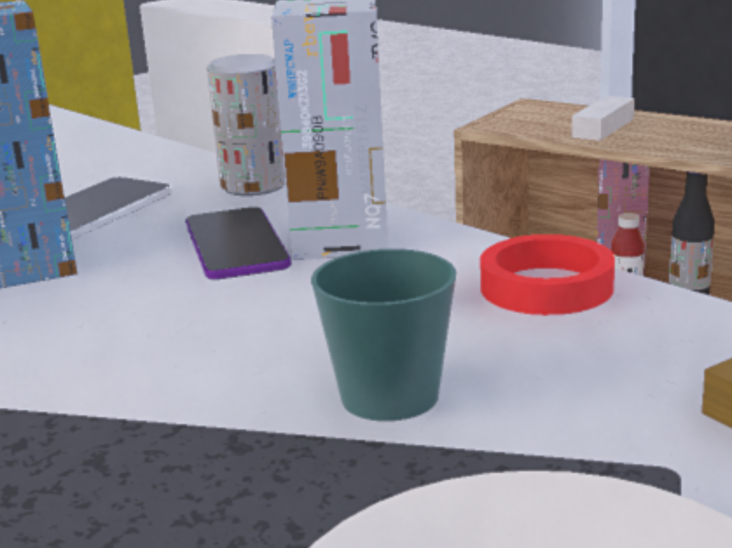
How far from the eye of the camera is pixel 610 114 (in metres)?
1.73

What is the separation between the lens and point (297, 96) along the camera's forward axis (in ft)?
2.93

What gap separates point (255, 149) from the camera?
3.558ft

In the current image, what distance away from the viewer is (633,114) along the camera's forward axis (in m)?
1.81

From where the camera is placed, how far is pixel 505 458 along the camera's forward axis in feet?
2.13

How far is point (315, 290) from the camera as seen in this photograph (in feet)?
2.22

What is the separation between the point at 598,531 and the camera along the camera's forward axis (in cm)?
56.0

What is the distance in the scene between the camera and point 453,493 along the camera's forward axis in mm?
581
